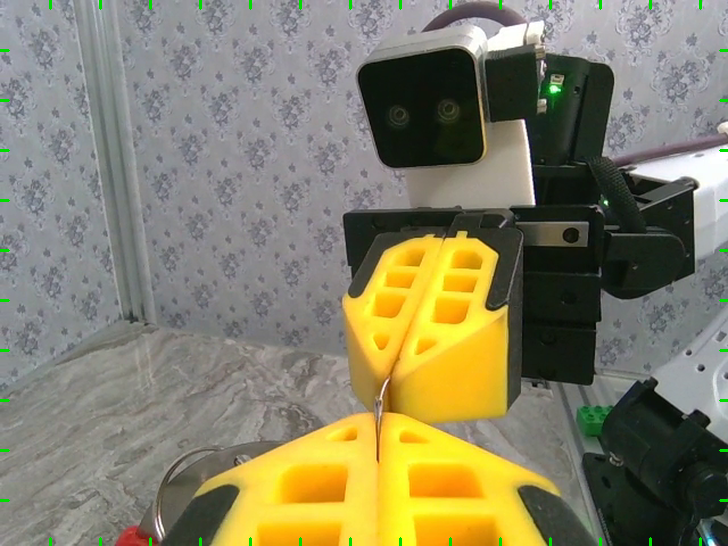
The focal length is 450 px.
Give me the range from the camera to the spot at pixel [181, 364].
65.3 cm
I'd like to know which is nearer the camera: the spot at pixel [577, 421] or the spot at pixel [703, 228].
the spot at pixel [703, 228]
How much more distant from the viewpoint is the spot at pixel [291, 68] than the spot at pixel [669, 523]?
27.8 cm
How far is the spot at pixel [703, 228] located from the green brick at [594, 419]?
36.9 cm
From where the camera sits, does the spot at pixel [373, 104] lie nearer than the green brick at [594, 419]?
yep
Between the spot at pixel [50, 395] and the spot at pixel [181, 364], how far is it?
16.1 cm
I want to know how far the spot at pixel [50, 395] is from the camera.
57.0 cm
